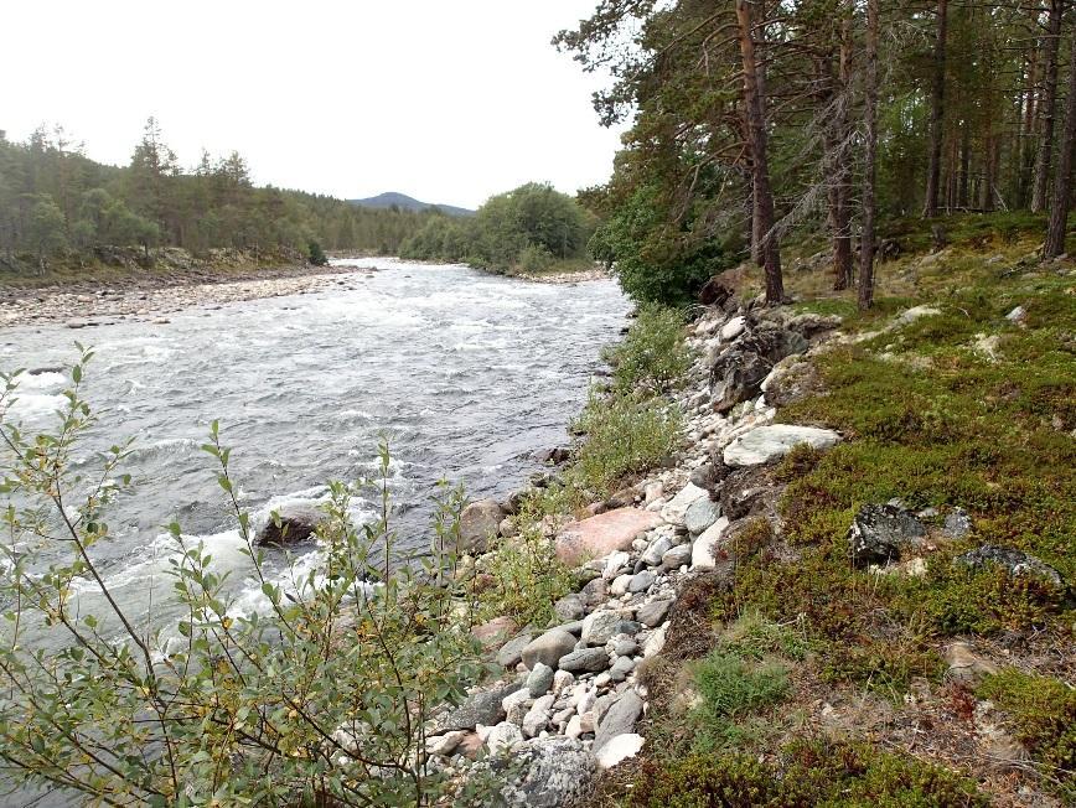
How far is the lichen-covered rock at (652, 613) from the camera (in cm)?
559.0
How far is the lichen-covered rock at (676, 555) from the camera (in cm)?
650.4
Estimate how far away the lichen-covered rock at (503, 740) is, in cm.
474.6
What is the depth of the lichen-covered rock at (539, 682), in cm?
525.0
